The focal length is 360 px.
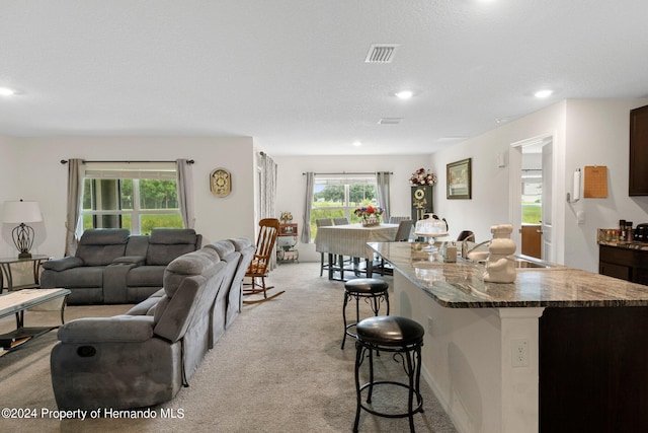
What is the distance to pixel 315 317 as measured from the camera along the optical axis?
13.5 feet

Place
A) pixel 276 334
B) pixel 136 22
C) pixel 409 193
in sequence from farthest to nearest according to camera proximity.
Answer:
pixel 409 193
pixel 276 334
pixel 136 22

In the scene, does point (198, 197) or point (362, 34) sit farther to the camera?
point (198, 197)

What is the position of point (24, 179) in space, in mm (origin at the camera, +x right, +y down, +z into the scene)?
(-4716, -575, 5691)

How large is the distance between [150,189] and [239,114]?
2649mm

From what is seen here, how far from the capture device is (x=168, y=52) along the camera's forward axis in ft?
8.34

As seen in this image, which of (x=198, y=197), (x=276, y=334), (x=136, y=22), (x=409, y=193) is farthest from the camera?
(x=409, y=193)

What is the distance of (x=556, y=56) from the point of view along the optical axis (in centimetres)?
267

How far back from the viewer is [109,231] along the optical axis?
536 cm

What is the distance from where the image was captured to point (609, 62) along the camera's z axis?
279 cm

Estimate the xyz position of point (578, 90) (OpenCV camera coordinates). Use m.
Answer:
(2.46, -1.21, 3.49)

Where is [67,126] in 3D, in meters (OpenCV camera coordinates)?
(-3.48, -1.22, 4.90)

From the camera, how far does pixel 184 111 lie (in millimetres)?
4141

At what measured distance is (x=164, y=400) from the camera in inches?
91.7

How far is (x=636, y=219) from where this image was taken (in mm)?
3842

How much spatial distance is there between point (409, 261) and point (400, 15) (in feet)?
4.94

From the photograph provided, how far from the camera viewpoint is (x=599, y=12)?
2051mm

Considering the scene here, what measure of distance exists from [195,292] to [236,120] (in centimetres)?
289

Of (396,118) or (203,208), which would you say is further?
(203,208)

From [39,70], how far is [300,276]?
15.1ft

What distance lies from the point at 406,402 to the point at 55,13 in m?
3.12

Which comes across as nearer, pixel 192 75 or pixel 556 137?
pixel 192 75

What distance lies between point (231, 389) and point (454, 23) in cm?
279
